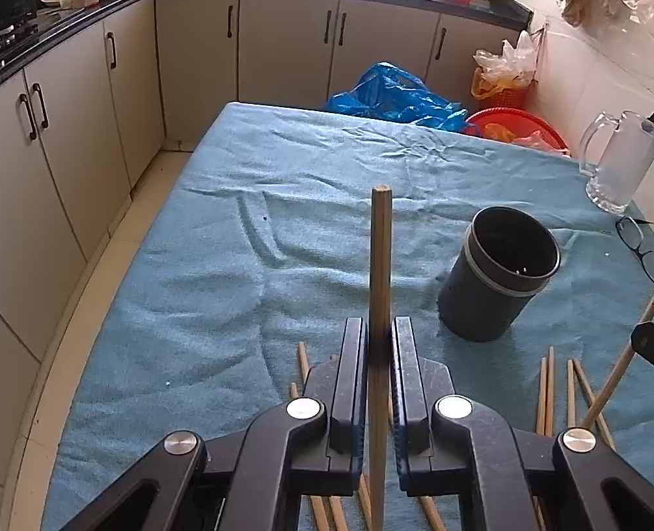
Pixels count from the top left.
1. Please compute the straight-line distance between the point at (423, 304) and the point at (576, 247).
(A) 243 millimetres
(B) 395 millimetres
A
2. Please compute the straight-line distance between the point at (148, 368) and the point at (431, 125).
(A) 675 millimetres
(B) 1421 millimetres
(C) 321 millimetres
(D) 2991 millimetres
A
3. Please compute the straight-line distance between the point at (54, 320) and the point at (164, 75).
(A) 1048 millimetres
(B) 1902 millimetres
A
